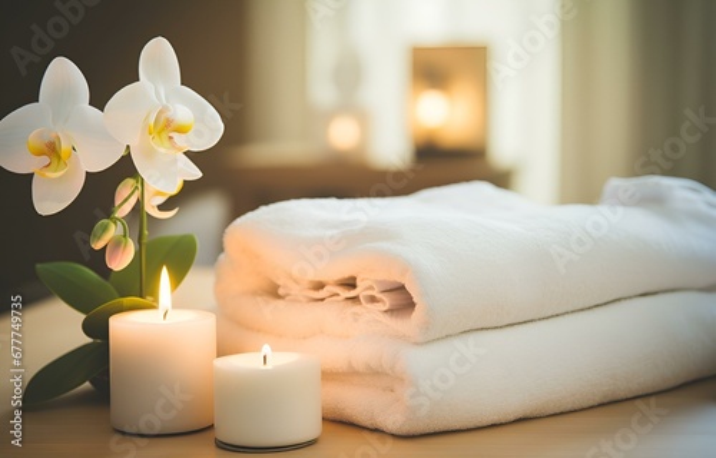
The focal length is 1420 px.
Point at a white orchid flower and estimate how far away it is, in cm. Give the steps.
Location: (162, 119)
Edge pixels: (148, 43), (175, 189)
Span in the image = sqrt((175 - 148)^2 + (189 - 43)^2) = 148 px
True span ≈ 10.0 cm
Depth = focal length * true span / span in the image = 1420 * 10.0 / 148 = 95.9 cm
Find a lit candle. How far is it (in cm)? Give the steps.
Location: (162, 368)
Edge pixels: (156, 434), (165, 268)
Span in the image = sqrt((165 - 156)^2 + (434 - 268)^2) = 166 px
True span ≈ 11.3 cm
Depth = focal length * true span / span in the image = 1420 * 11.3 / 166 = 96.7 cm
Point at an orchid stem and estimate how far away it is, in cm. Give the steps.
Location: (142, 239)
Edge pixels: (141, 176), (142, 296)
Span in the image = sqrt((142 - 141)^2 + (296 - 176)^2) = 120 px
True span ≈ 8.7 cm
Depth = focal length * true span / span in the image = 1420 * 8.7 / 120 = 102.9 cm
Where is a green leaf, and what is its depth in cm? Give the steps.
Location: (155, 261)
Edge pixels: (116, 289), (195, 242)
Span in the image = sqrt((195 - 116)^2 + (289 - 242)^2) = 92 px
True span ≈ 7.0 cm
Depth = focal length * true span / span in the image = 1420 * 7.0 / 92 = 108.0 cm
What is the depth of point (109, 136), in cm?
96.0
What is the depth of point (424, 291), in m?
0.929
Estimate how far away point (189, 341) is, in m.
0.970
